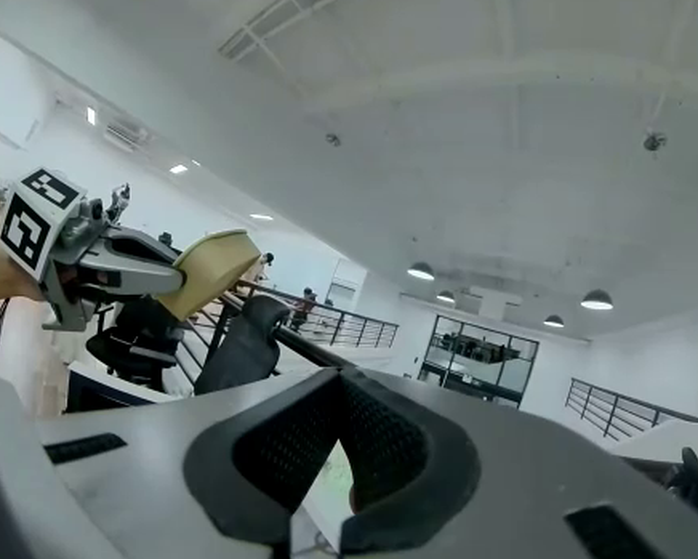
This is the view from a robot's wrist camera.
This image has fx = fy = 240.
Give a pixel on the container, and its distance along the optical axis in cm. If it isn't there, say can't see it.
column 210, row 269, 24 centimetres
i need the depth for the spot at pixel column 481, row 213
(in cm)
409
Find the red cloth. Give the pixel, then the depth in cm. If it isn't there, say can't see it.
can't see it
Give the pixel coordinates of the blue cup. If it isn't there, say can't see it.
can't see it
